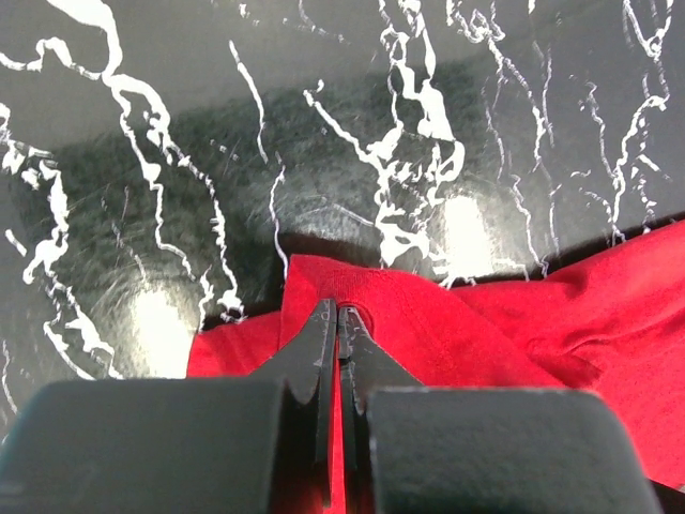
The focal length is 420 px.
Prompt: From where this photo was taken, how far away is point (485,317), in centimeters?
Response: From the viewpoint of this photo, point (485,317) is 22.9 centimeters away.

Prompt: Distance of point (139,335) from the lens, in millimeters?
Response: Seen from the camera, point (139,335) lies at a depth of 195 millimeters.

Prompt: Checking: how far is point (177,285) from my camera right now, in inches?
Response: Along the camera's viewing axis, point (177,285) is 7.7 inches out.

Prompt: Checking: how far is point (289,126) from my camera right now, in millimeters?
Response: The distance between the lens and point (289,126) is 198 millimeters.

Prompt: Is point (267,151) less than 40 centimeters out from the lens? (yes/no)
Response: yes

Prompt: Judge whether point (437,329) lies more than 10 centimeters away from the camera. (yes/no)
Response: yes

